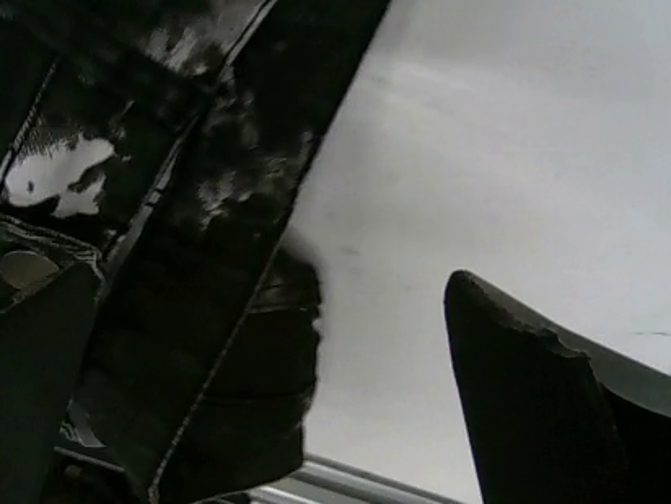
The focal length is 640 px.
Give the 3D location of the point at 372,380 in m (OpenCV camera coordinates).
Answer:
(0.016, 0.058, 0.295)

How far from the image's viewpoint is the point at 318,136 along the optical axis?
0.203m

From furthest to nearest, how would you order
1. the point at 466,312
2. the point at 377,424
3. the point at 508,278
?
the point at 377,424 → the point at 508,278 → the point at 466,312

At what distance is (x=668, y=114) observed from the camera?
20.6 cm

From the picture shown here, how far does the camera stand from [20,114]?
0.556 feet

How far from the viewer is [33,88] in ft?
0.547

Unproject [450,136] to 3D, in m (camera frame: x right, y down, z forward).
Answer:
(0.038, -0.039, 0.216)

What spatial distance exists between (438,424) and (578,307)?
9.3cm

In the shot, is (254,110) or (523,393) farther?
(254,110)

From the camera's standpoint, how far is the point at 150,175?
0.189m

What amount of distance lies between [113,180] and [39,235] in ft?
0.095

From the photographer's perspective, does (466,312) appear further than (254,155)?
No

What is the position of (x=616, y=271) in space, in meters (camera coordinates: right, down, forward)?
(0.104, 0.007, 0.245)

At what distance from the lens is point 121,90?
0.175 metres

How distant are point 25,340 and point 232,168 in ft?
0.324

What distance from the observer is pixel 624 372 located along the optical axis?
3.63 inches

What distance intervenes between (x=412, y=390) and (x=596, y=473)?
21.7cm

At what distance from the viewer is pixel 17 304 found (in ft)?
0.372

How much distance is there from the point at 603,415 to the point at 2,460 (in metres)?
0.092

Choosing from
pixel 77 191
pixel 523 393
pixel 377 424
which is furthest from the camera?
pixel 377 424

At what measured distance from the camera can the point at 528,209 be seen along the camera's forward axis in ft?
0.759

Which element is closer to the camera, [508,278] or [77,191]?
[77,191]

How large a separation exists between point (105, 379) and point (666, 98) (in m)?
0.202
